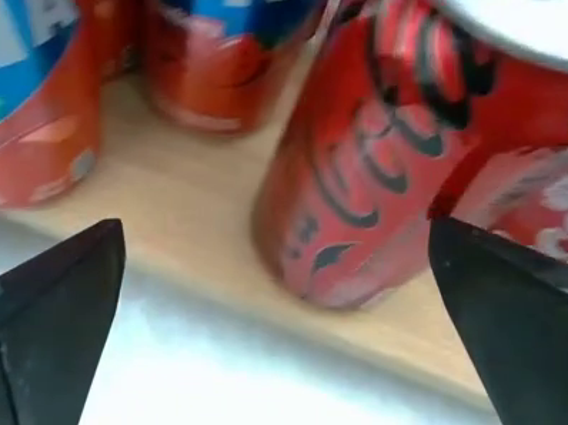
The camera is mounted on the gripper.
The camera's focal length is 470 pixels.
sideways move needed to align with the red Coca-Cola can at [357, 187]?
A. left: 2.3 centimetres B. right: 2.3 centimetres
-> B. right: 2.3 centimetres
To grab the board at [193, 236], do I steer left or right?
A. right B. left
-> B. left
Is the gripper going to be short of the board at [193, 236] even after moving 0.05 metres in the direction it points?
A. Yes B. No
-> A. Yes
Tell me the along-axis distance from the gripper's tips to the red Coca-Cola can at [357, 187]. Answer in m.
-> 0.018 metres
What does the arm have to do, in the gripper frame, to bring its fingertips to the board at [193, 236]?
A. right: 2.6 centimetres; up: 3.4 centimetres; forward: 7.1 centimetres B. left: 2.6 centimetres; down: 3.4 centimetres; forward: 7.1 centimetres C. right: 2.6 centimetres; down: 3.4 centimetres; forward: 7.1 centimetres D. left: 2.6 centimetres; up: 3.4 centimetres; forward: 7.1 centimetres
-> B. left: 2.6 centimetres; down: 3.4 centimetres; forward: 7.1 centimetres
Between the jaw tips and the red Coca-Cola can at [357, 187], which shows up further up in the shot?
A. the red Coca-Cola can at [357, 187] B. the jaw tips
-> A. the red Coca-Cola can at [357, 187]
